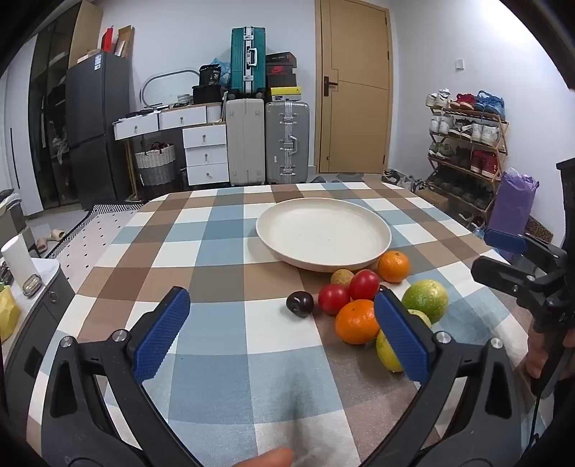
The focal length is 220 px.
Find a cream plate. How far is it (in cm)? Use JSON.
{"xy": [314, 234], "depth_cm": 33.6}
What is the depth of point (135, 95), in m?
1.47
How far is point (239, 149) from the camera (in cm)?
159.1
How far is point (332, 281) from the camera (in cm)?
22.3
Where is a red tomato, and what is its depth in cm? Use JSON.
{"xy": [334, 295], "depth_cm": 19.0}
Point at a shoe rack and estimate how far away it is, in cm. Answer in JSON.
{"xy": [436, 112], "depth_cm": 126.0}
